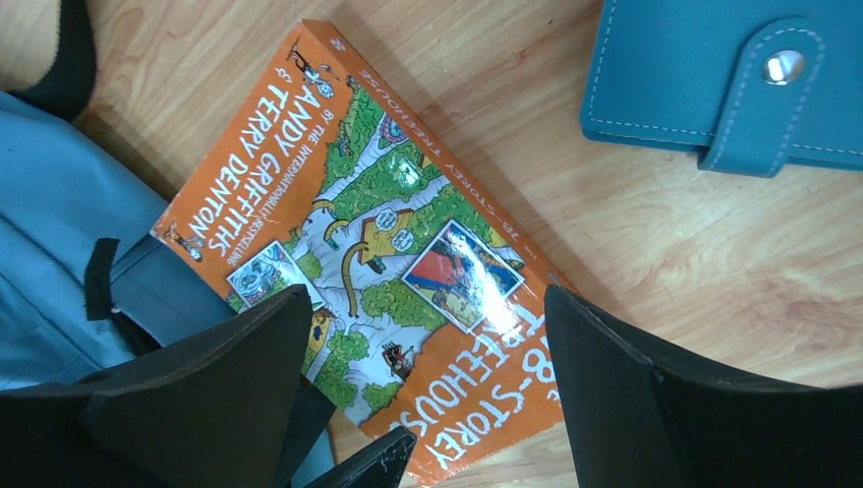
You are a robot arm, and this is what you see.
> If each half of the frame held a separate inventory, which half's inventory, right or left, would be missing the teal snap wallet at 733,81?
Left
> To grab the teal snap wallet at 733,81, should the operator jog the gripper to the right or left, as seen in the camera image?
Right
